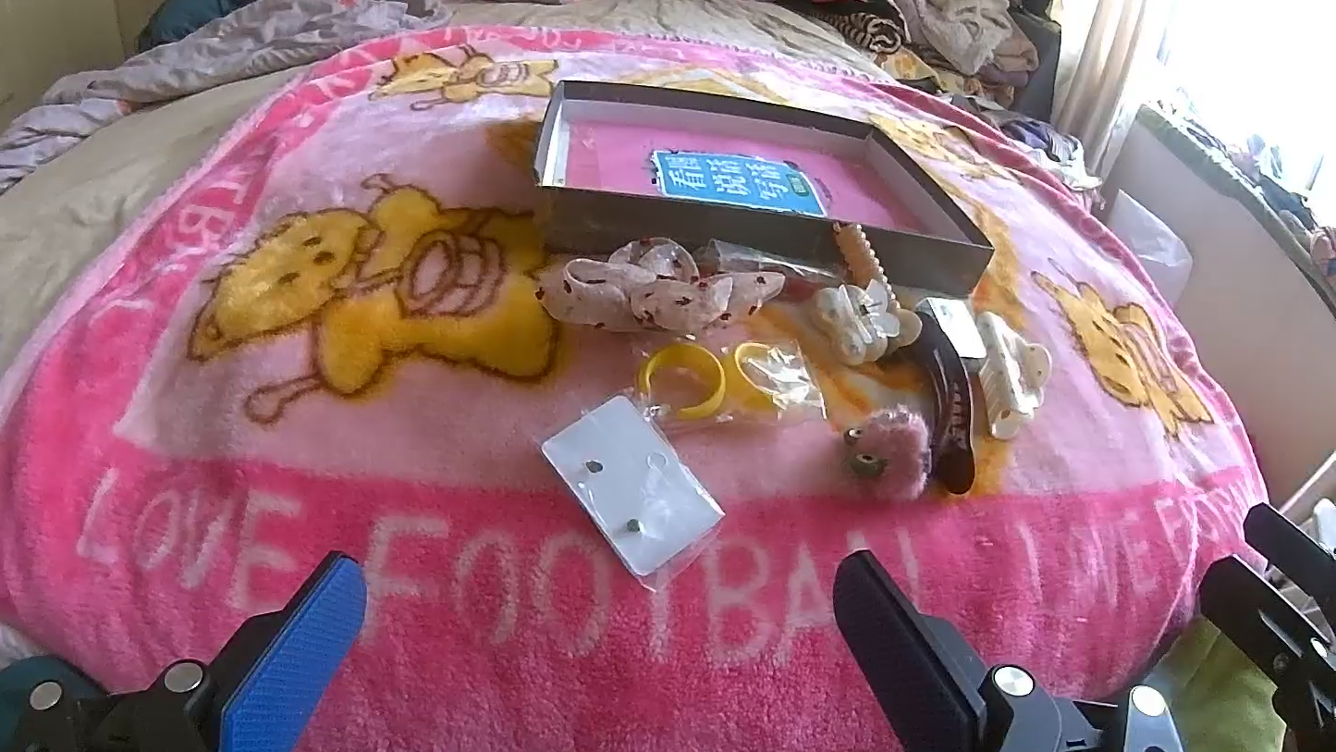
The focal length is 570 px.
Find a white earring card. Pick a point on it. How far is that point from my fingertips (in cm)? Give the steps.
Where the fingertips would meet: pixel (594, 552), depth ≈ 13.1 cm
White earring card: pixel (631, 496), depth ≈ 20.7 cm
Ahead = object depth - fingertip depth = 20.7 - 13.1 = 7.6 cm
Right of the fingertips ≈ 1.3 cm
Down from the fingertips ≈ -0.1 cm
Total distance = √(ahead² + right² + down²) = √(7.6² + 1.3² + (-0.1)²) = 7.7 cm
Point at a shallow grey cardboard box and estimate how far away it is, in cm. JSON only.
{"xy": [743, 235], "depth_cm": 30.2}
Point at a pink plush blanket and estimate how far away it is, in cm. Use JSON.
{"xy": [226, 405], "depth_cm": 22.5}
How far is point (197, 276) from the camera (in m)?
0.29
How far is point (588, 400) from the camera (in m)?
0.24
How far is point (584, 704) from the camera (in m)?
0.17
